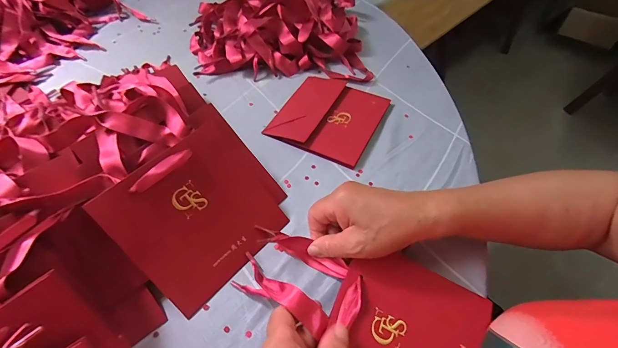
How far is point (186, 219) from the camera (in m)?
0.31
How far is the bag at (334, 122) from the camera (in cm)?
44.7
